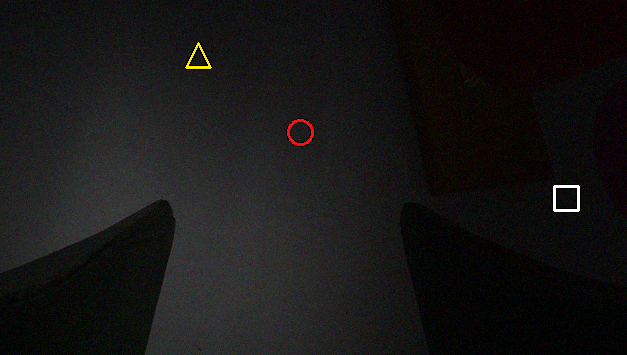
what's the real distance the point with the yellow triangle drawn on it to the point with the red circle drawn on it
107mm
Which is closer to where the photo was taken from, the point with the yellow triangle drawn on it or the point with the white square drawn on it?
the point with the yellow triangle drawn on it
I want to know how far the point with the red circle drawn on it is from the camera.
335mm
